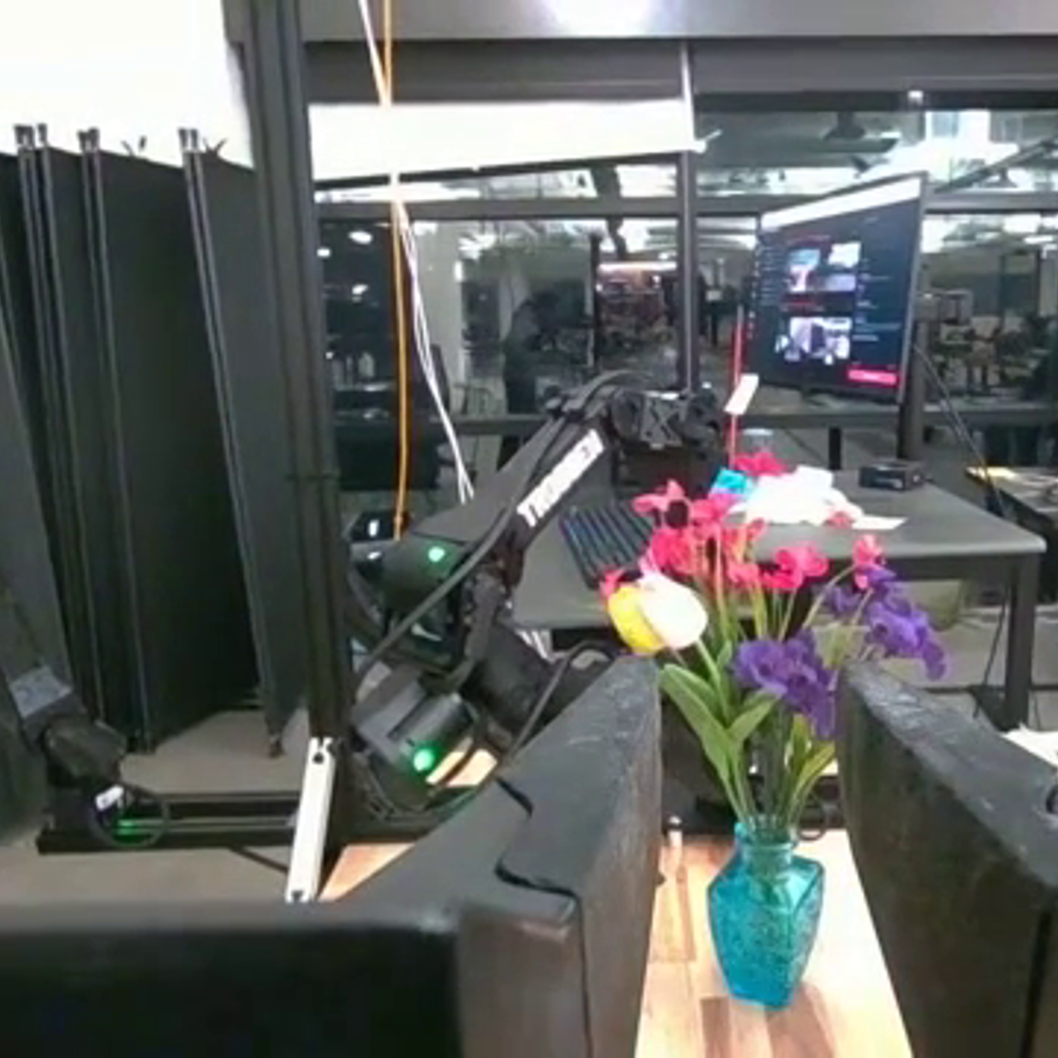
> When rendering a z-buffer whose values increase with distance from the camera, which has the smaller value, the blue vase or the monitor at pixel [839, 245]?
The blue vase
> If the photo were flipped upside down, which of the blue vase or the monitor would end up nearer the bottom edge?
The monitor
